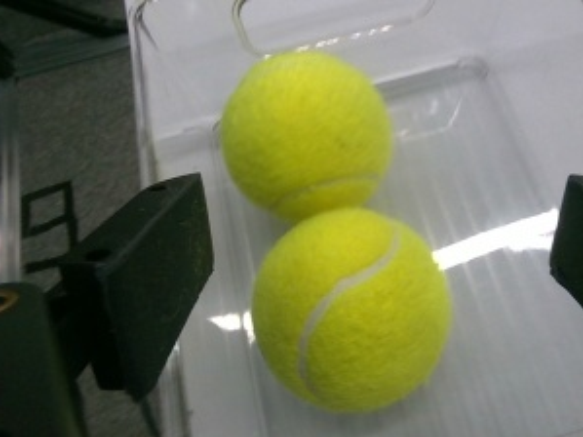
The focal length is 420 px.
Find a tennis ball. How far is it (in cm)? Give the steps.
Position in the image: (349, 301)
Edge pixels: (350, 209), (350, 410)
Apparent size = 410 - 209 = 201 px
Physical size ≈ 6.6 cm
Depth = focal length · physical size / apparent size = 420 · 6.6 / 201 = 13.8 cm
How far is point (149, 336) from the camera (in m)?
0.075
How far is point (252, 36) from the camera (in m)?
0.242
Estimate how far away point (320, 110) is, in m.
0.142
